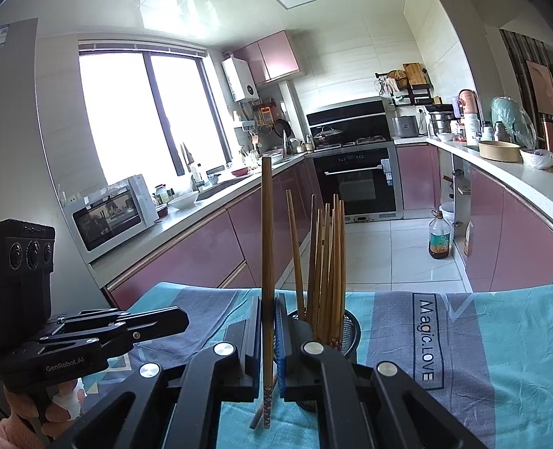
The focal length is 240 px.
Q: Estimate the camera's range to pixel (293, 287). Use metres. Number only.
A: 1.647
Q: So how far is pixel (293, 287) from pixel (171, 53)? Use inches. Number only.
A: 89.1
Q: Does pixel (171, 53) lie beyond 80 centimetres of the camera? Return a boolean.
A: true
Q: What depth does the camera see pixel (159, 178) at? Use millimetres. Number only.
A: 1589
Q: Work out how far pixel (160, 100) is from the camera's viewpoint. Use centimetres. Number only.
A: 157.8
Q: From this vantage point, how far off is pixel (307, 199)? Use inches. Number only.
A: 92.5
